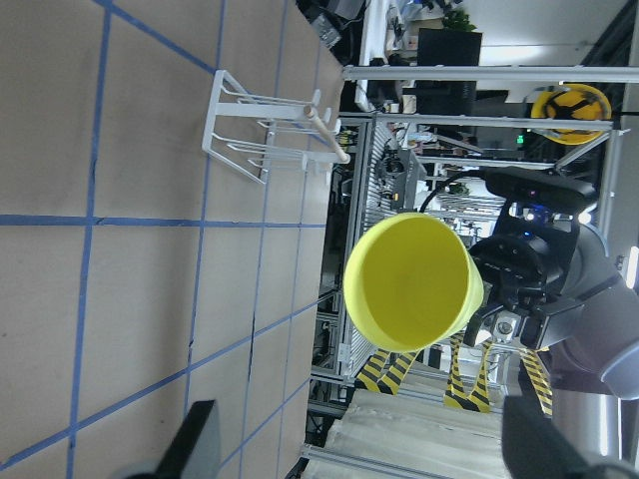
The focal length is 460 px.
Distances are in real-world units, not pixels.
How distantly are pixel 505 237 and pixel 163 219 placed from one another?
46.4cm

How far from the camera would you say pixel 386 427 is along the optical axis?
2.28 m

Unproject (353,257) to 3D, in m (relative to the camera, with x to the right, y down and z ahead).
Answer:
(0.018, 0.009, 0.264)

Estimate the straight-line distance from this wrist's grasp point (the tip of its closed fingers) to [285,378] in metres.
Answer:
1.12

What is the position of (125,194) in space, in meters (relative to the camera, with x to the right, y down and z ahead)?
(-0.245, -0.059, 0.575)

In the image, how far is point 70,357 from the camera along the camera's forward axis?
52.0 cm

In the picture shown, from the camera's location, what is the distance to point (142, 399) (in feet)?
2.14

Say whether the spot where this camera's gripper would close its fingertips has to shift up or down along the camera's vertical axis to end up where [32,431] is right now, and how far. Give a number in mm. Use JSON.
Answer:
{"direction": "down", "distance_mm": 141}

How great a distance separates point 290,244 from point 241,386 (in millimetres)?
363

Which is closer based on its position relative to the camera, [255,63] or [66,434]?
[66,434]

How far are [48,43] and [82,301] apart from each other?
273 mm

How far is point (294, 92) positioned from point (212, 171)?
0.40 metres

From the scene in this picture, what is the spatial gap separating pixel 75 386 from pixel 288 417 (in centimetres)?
84.9

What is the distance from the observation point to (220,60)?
0.75m

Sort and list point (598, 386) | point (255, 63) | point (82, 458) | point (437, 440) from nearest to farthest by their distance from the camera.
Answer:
point (598, 386)
point (82, 458)
point (255, 63)
point (437, 440)

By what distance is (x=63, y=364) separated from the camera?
0.51m

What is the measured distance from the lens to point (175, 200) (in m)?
0.68

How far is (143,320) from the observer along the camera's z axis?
0.64 meters

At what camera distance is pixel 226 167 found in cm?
80.6

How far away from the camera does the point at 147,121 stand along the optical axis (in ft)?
1.96

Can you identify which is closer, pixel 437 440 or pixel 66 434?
pixel 66 434

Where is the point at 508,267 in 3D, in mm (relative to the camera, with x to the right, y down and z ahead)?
(151, 22, 376)

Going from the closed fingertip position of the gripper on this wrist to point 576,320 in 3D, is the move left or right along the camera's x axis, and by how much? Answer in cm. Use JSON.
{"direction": "right", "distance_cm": 17.0}

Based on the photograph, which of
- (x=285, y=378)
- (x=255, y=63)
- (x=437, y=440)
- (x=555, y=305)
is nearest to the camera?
(x=555, y=305)

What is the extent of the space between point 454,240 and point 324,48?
1109mm

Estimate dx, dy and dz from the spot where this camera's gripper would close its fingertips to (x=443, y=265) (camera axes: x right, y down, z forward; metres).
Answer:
(0.057, -0.043, 0.106)

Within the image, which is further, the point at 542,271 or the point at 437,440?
the point at 437,440
